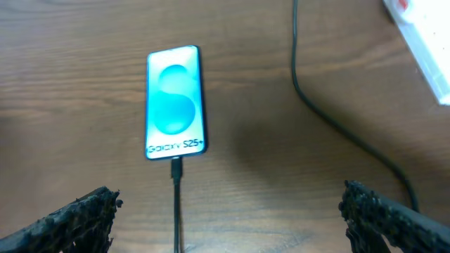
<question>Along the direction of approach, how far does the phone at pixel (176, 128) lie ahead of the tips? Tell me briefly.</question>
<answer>Close to 17.9 cm.</answer>
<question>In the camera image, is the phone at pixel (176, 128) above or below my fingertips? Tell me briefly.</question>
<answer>In the camera image, the phone at pixel (176, 128) is above the fingertips.</answer>
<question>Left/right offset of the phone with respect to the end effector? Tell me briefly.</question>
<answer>5.8 cm to the left or so.</answer>
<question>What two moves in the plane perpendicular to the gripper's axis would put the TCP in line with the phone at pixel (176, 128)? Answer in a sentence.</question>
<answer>The gripper should go 5.8 cm to the left and 4.8 cm down.</answer>
